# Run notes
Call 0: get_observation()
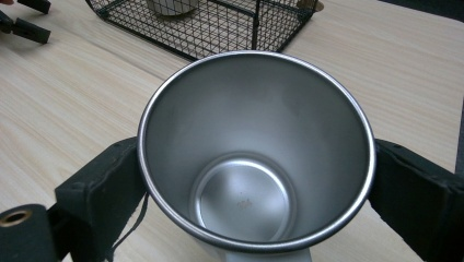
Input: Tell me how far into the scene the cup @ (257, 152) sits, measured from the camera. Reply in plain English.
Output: I'd estimate 136 mm.
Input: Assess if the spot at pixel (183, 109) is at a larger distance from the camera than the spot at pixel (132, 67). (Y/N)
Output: N
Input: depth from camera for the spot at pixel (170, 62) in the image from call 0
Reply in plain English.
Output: The depth is 340 mm.
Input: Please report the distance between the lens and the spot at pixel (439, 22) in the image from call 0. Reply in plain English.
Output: I'd estimate 397 mm.
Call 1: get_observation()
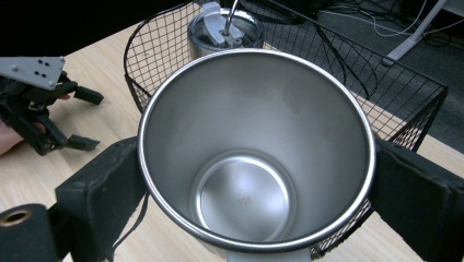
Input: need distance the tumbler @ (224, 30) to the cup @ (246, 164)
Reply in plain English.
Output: Around 191 mm, point to point.
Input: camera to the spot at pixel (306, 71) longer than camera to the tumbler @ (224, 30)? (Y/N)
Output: N
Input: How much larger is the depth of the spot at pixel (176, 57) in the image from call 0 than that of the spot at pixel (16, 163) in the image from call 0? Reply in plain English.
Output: The spot at pixel (176, 57) in the image from call 0 is 99 mm farther back.
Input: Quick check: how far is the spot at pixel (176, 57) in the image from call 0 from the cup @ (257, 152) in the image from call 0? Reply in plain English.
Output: About 262 mm, straight-line.
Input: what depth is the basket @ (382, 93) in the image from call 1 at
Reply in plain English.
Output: That's 1395 mm.
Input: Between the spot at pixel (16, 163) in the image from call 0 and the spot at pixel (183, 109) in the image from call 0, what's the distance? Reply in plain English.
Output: I'd say 253 mm.
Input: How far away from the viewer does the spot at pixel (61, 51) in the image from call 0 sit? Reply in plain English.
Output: 358 mm or so.
